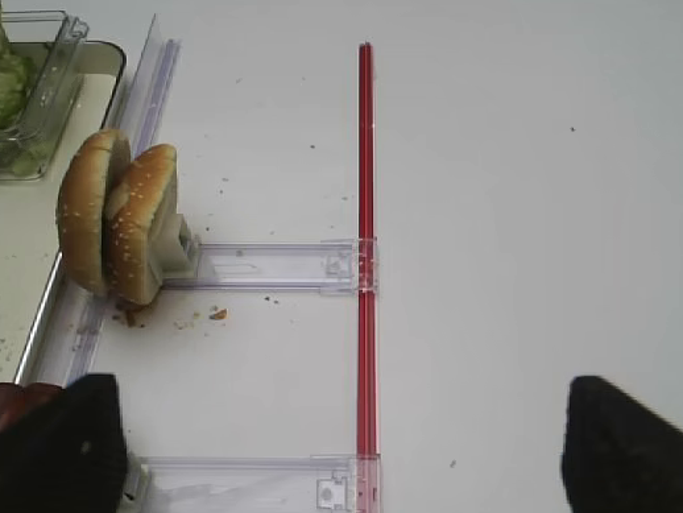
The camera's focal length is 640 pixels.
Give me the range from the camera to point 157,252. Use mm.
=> Depth: 369mm.
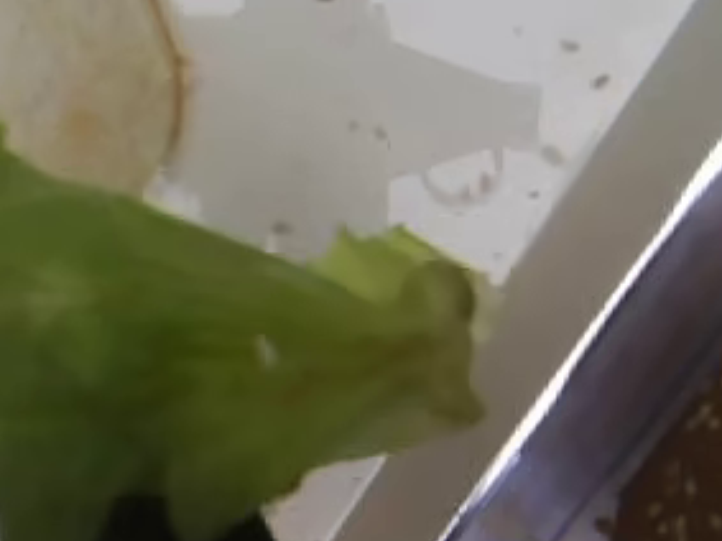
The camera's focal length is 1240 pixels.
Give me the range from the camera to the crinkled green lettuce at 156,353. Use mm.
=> Depth: 117mm.
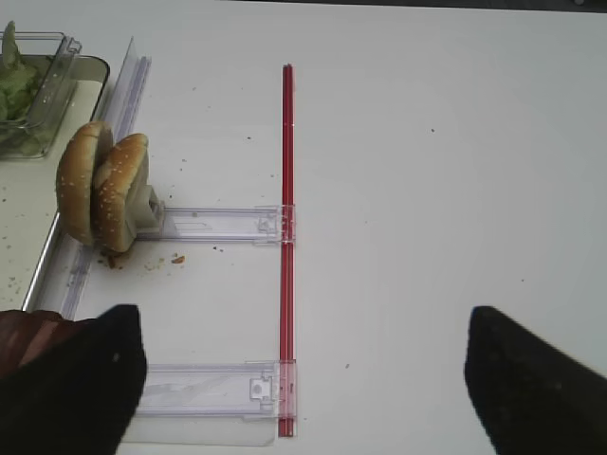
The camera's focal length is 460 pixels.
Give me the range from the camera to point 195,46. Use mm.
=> Depth: 557mm.
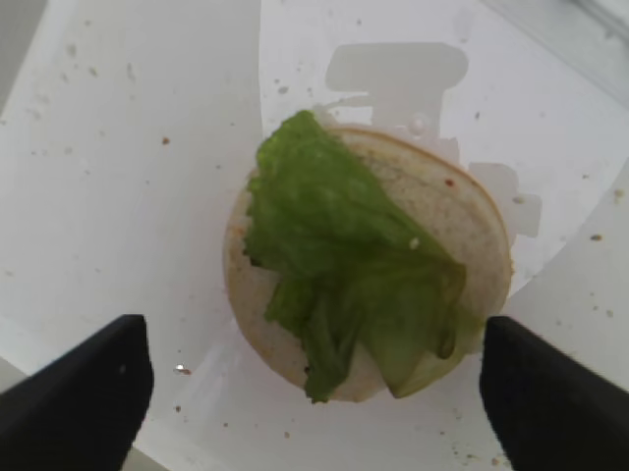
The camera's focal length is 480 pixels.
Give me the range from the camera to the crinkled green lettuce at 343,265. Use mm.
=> Depth: 135mm.
